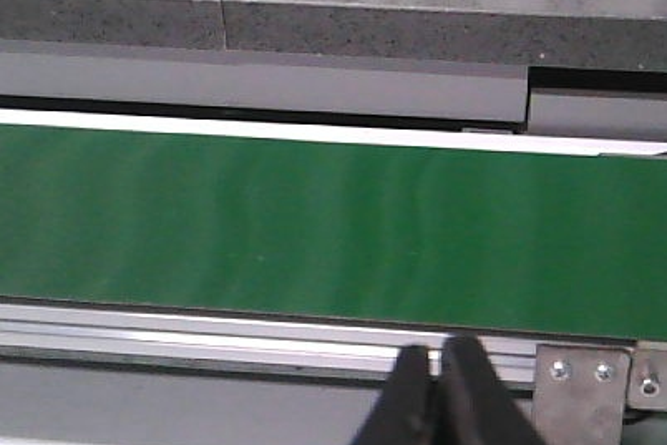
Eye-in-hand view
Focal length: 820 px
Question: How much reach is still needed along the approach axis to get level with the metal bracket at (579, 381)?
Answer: about 15.7 cm

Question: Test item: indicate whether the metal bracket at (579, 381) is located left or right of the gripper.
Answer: right

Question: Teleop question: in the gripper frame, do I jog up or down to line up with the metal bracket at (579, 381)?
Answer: down

